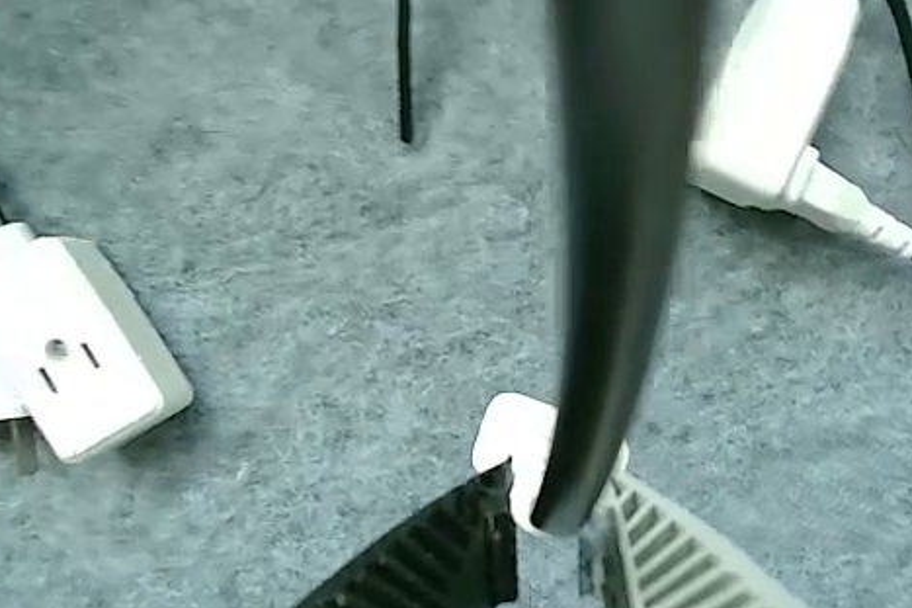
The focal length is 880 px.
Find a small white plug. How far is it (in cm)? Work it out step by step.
Pixel: (88, 364)
Opposite edges: (0, 229), (134, 436)
Apparent size = sqrt((134 - 0)^2 + (436 - 229)^2) = 247 px
Actual size: about 5.7 cm
Depth = focal length * actual size / apparent size = 880 * 5.7 / 247 = 20.3 cm
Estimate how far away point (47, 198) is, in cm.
22.1
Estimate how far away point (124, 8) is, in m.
0.215
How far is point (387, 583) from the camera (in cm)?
10.3
